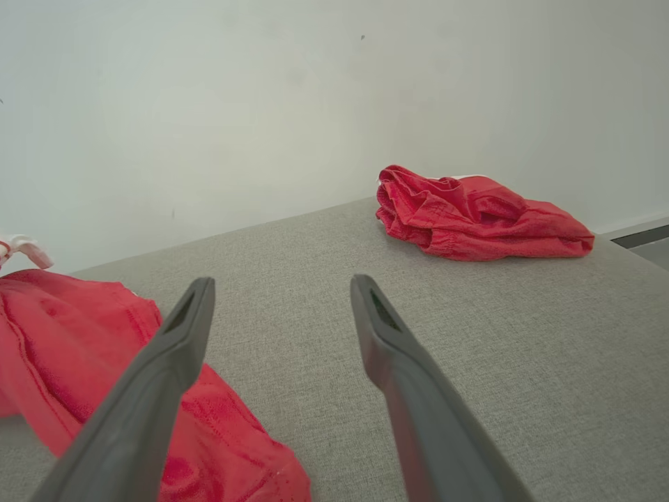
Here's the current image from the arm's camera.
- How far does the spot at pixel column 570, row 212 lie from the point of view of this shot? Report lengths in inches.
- About 30 inches
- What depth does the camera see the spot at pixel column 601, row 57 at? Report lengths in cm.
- About 65 centimetres
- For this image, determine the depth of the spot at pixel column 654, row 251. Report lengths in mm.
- About 838 millimetres
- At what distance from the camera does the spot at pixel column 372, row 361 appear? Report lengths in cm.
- About 9 centimetres
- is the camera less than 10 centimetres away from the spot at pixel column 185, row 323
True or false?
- True
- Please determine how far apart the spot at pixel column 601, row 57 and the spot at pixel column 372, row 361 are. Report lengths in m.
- About 0.80 metres
